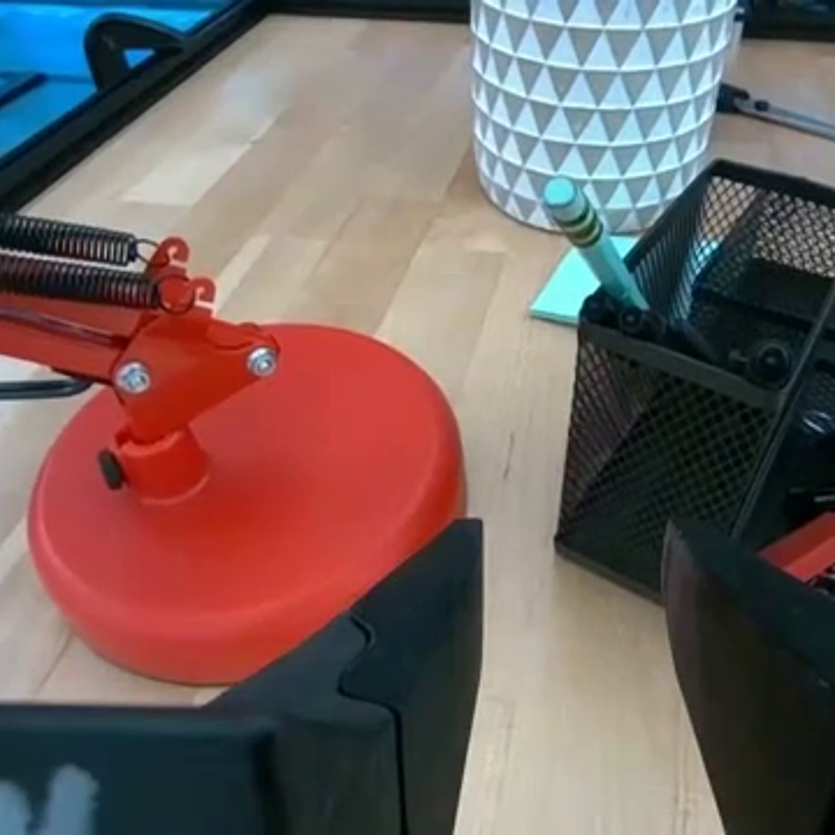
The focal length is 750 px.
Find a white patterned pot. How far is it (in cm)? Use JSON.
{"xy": [597, 68], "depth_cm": 34.5}
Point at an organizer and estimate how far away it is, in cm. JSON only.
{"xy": [787, 263], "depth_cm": 25.9}
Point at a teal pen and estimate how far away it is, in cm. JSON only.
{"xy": [581, 223], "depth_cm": 14.5}
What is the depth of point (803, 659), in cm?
6.5
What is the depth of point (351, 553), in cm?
22.3
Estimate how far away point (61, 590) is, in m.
0.217
